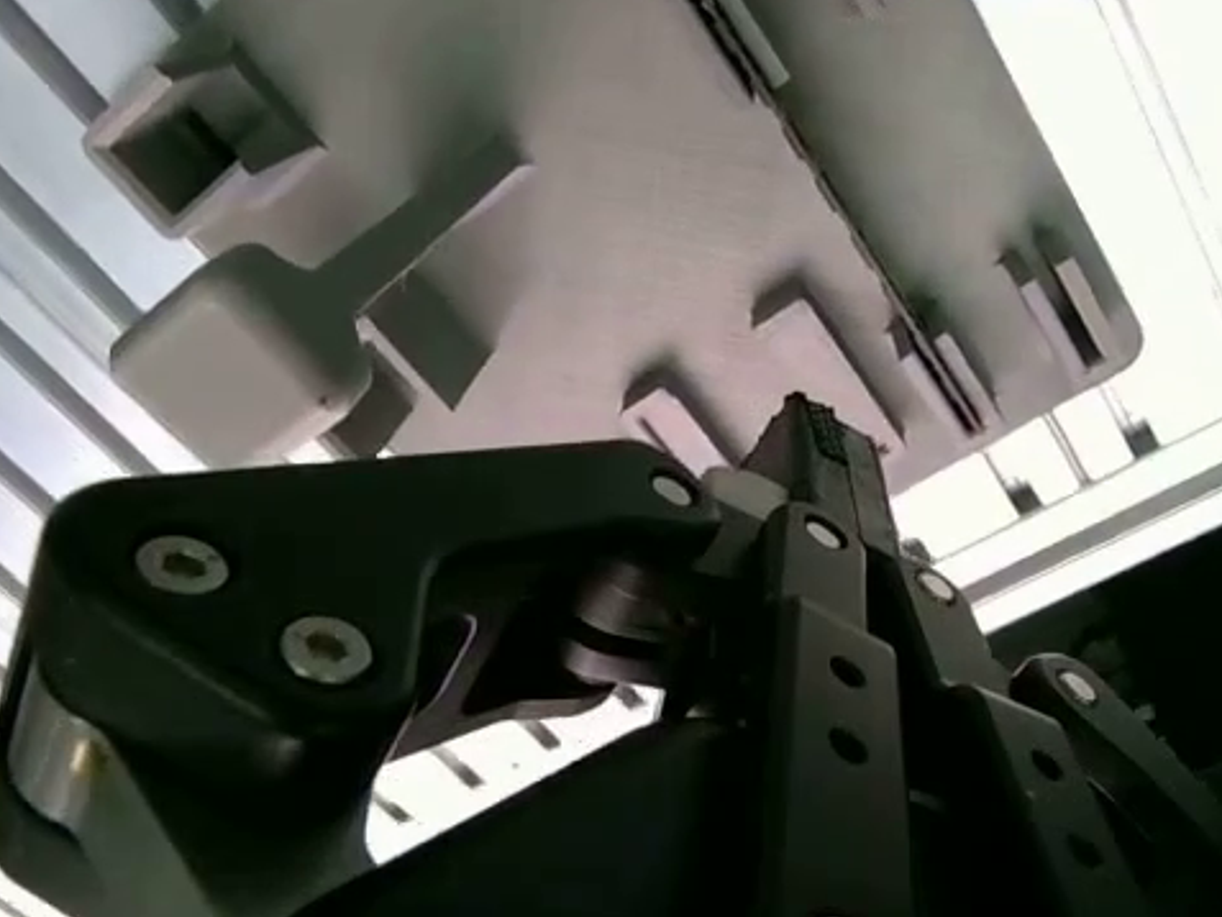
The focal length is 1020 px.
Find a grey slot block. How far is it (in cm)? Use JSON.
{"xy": [201, 139], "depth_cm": 25.4}
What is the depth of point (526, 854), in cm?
6.9
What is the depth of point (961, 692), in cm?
10.1
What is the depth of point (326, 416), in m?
0.158
